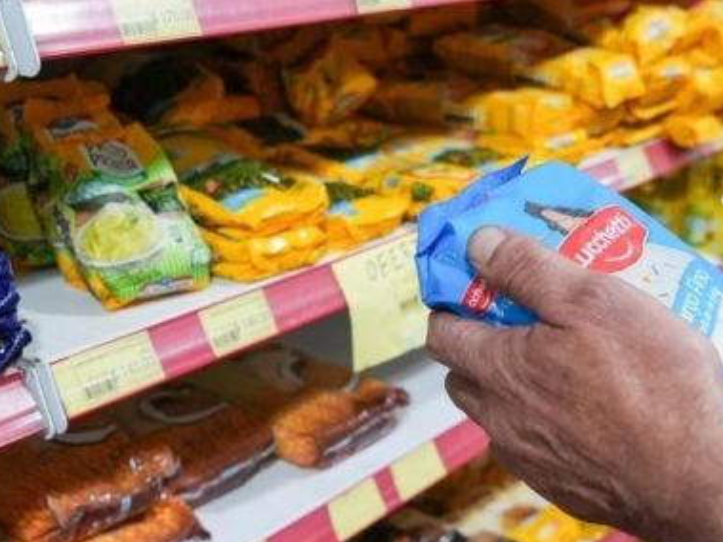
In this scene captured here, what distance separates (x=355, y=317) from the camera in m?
1.33

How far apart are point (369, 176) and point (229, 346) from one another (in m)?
0.46

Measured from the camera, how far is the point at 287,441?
150cm

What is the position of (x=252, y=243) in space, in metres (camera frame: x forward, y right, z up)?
(1.26, -0.13, 0.03)

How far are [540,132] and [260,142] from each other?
1.53 feet

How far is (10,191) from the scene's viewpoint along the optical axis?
1.30 metres

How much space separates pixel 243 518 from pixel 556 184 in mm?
644

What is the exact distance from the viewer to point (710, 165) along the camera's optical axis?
229 cm

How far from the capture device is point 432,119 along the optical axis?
1874mm

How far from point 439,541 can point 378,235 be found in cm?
58

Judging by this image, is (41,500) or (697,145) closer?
(41,500)

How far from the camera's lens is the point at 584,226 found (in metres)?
0.94

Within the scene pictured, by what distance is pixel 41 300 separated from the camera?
1239 millimetres

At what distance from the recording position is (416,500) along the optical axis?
6.30 ft

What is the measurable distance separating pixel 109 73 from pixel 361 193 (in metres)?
0.45

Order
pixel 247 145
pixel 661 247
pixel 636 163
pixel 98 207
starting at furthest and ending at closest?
pixel 636 163, pixel 247 145, pixel 98 207, pixel 661 247

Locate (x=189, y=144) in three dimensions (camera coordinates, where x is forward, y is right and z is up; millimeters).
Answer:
(1483, -236, 173)

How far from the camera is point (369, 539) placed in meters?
1.72

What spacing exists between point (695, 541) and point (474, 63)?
54.1 inches

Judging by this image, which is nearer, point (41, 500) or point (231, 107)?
point (41, 500)

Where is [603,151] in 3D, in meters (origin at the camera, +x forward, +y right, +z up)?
(1.83, 0.41, 0.20)

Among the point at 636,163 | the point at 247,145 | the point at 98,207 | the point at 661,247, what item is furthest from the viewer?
the point at 636,163
